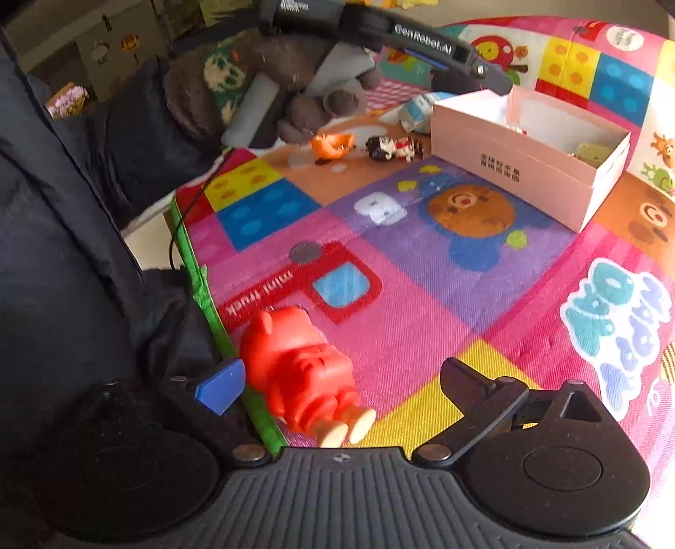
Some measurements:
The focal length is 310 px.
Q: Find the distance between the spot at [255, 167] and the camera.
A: About 40.9 cm from the camera.
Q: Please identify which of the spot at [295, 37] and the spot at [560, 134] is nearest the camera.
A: The spot at [295, 37] is closer to the camera.
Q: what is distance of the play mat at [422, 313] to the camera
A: 21.0 cm, roughly.
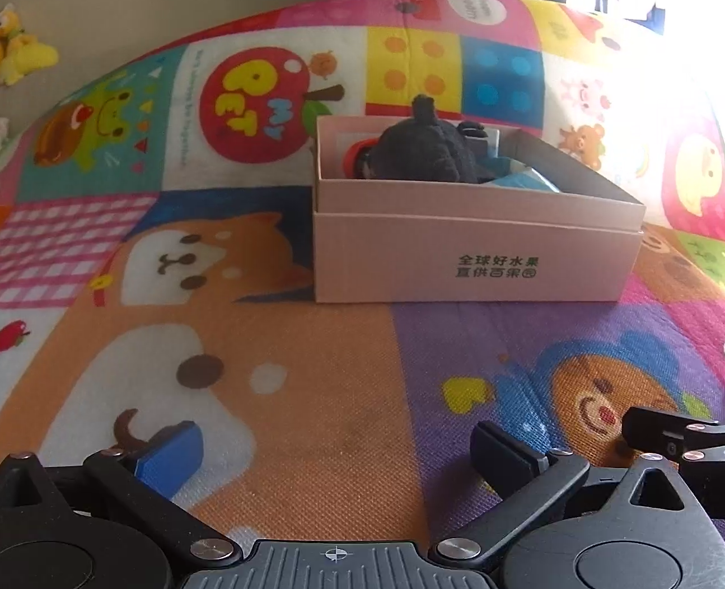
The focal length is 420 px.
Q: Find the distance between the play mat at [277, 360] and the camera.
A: About 18.6 cm from the camera.
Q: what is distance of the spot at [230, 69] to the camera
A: 37.0 cm, roughly.
